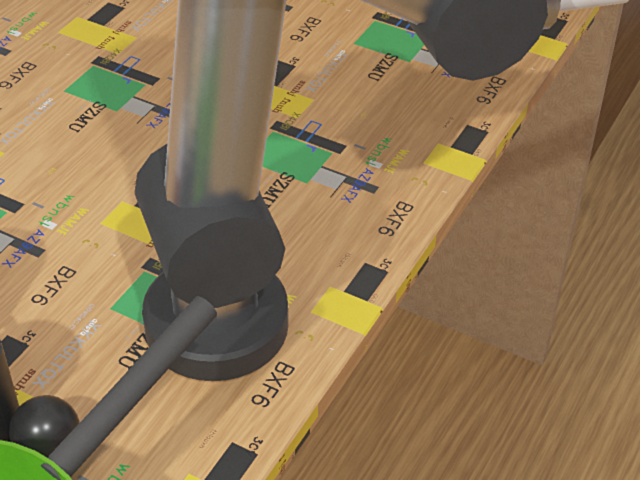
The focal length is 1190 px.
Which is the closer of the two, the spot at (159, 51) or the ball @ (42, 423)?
That would be the ball @ (42, 423).
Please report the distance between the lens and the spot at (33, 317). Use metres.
That's 1.09 m.
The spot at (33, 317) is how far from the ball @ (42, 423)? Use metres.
They're about 0.17 m apart.
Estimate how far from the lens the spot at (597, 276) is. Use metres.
Around 2.21 m.
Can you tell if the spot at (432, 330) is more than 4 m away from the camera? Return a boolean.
False
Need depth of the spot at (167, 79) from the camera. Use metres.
It's roughly 1.35 m from the lens.
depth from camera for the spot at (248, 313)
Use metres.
That's 1.04 m.
